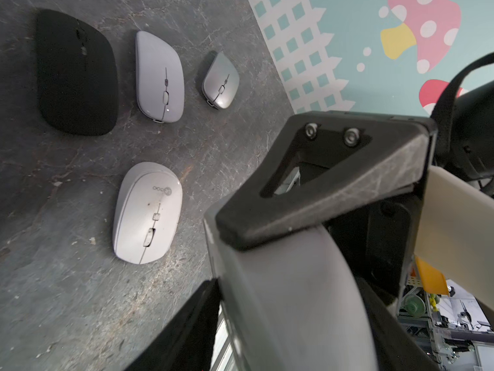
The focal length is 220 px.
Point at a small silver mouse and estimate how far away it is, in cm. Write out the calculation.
Pixel: (221, 81)
Endpoints: (206, 74), (237, 89)
Size in pixels = √((237 - 206)² + (89 - 74)²) = 34 px
Actual size ≈ 5.6 cm
Depth = focal length × actual size / size in pixels = 220 × 5.6 / 34 = 36.2 cm
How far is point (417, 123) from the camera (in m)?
0.085
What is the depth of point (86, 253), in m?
0.192
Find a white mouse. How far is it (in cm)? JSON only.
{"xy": [148, 213], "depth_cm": 21.6}
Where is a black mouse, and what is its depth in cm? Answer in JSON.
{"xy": [75, 71], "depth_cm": 19.6}
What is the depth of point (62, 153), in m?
0.194
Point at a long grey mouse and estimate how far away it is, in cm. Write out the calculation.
Pixel: (159, 76)
Endpoints: (159, 38), (160, 122)
Size in pixels = √((160 - 159)² + (122 - 38)²) = 84 px
Actual size ≈ 10.8 cm
Depth = focal length × actual size / size in pixels = 220 × 10.8 / 84 = 28.3 cm
